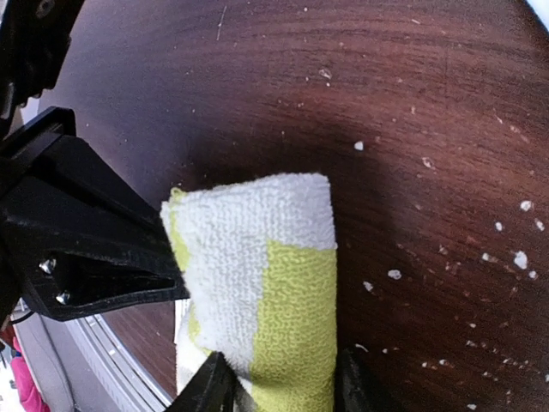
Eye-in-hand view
The gap between the jaw tips and the towel located at (x=254, y=242) is about 5.1 cm.
